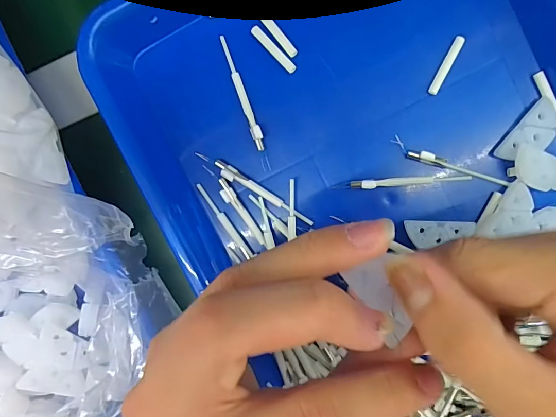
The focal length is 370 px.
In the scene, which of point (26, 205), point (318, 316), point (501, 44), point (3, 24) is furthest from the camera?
point (3, 24)

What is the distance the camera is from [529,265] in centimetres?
10.5

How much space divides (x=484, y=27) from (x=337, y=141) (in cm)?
10.3

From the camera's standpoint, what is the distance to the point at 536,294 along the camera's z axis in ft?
0.342

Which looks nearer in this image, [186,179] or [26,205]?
[26,205]

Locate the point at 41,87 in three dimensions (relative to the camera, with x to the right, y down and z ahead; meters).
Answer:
(-0.146, -0.075, 0.247)

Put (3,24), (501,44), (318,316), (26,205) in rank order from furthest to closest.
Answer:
(3,24) → (501,44) → (26,205) → (318,316)

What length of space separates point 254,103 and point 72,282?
0.532 ft

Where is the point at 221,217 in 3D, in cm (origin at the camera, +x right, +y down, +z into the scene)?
(-3.5, 0.6, 23.8)

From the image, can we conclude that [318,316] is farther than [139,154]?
No

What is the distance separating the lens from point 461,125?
0.213 m

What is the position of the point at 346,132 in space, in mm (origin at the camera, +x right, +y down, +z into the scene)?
(42, -46, 223)

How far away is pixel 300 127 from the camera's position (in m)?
0.226

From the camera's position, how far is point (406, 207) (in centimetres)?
22.1

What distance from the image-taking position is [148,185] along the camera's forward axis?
0.222 metres

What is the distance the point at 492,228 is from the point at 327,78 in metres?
0.130

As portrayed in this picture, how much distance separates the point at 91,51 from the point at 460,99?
0.690ft

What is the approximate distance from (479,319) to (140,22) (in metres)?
0.225

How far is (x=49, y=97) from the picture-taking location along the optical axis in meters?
0.248

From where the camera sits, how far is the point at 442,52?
0.672 feet

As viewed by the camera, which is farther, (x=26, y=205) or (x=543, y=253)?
(x=26, y=205)

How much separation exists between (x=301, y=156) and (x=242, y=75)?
0.195 feet

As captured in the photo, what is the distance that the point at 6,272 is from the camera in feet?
0.860
